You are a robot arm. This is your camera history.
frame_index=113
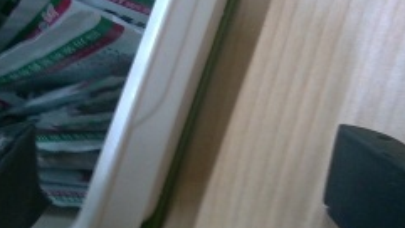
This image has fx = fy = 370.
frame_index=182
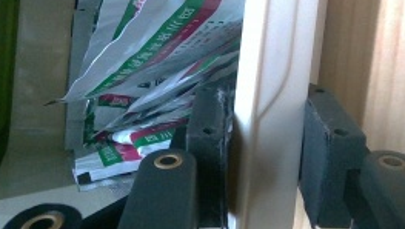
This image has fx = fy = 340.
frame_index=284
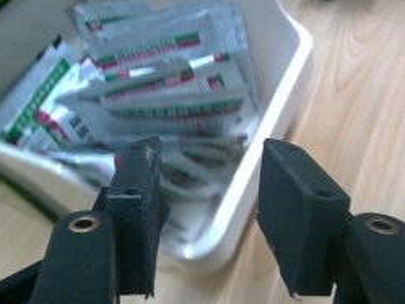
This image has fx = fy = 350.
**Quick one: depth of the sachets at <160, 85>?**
17.0 cm.

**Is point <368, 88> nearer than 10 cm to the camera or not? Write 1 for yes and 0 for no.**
0

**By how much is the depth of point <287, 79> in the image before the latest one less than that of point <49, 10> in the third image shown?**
12.2 cm.

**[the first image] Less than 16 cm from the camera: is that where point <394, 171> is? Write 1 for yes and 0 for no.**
1

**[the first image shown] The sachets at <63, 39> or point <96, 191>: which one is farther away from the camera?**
The sachets at <63, 39>.

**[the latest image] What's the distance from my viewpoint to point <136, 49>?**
19.1 cm.

